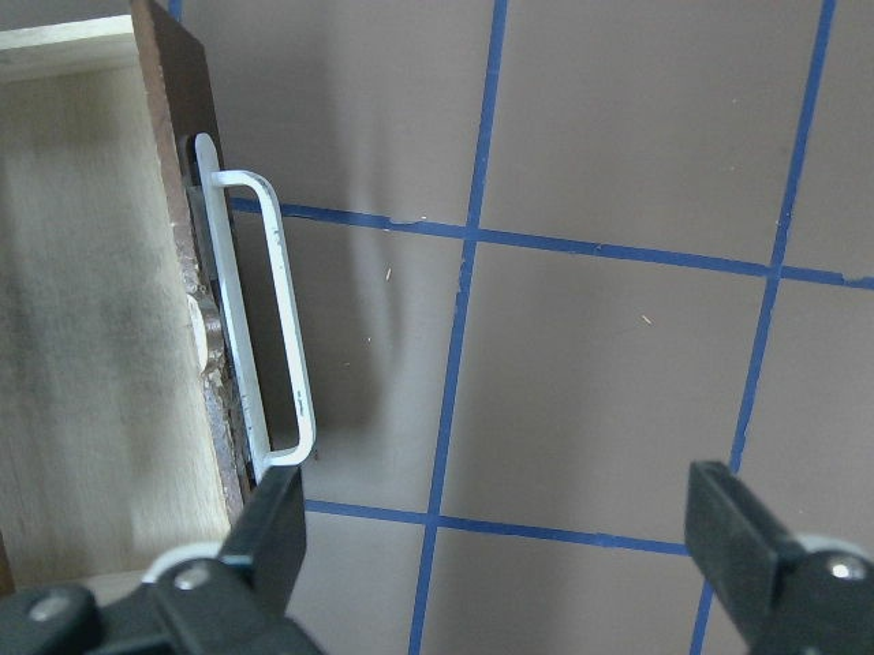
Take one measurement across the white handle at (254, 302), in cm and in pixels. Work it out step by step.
Actual size ≈ 3.7 cm
Endpoints: (223, 308), (294, 295)
Size in the image = sqrt((294 - 223)^2 + (308 - 295)^2) = 72 px
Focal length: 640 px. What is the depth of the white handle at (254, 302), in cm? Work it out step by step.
Depth = focal length * actual size / size in the image = 640 * 3.7 / 72 = 32.9 cm
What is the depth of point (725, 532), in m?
0.123
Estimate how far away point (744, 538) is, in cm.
11.5
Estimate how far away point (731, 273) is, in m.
0.494
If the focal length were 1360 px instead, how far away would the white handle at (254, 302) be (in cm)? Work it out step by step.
Depth = focal length * actual size / size in the image = 1360 * 3.7 / 72 = 69.9 cm
